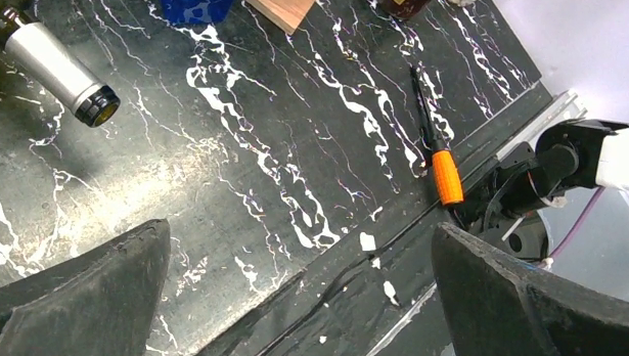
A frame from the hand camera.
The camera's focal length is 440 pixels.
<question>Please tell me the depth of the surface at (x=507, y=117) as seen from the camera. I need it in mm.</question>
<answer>639 mm</answer>
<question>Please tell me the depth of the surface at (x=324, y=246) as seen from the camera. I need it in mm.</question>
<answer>428 mm</answer>
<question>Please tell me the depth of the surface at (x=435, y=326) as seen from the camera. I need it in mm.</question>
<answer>459 mm</answer>
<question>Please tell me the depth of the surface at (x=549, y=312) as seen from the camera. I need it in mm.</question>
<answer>79 mm</answer>
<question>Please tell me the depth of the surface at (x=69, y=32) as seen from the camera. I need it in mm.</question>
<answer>371 mm</answer>
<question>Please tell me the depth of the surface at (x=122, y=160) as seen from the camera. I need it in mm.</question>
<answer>361 mm</answer>
